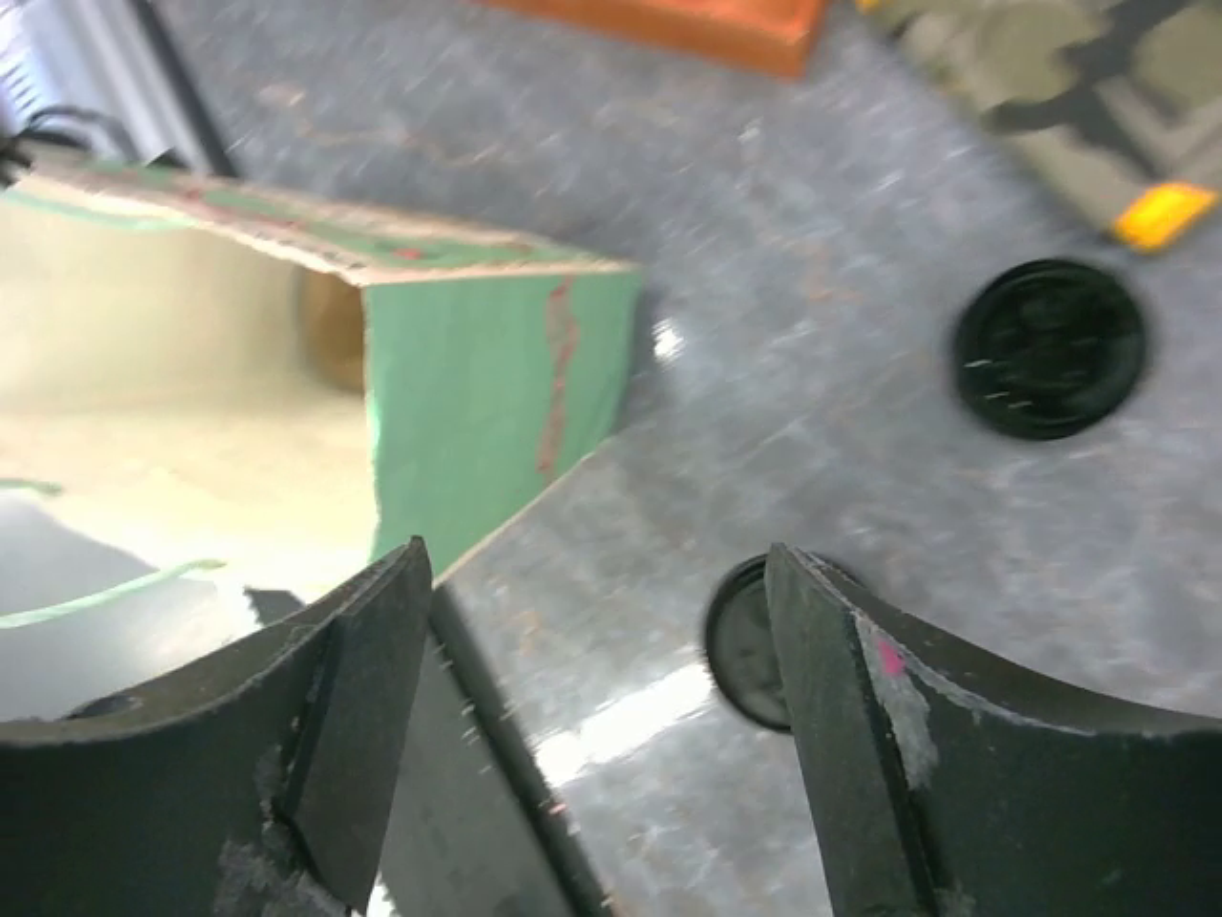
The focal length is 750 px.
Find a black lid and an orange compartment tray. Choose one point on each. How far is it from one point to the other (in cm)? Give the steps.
Black lid: pixel (1054, 342), depth ≈ 38.8 cm
Orange compartment tray: pixel (766, 37), depth ≈ 42.7 cm
Offset in the image plane ≈ 23.2 cm
Depth offset = 42.7 − 38.8 = 3.9 cm
Total distance = √(offset in the image plane² + depth offset²) = √(23.2² + 3.9²) = 23.5 cm
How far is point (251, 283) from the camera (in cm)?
39.3
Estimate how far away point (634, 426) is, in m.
0.476
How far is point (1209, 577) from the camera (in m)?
0.403
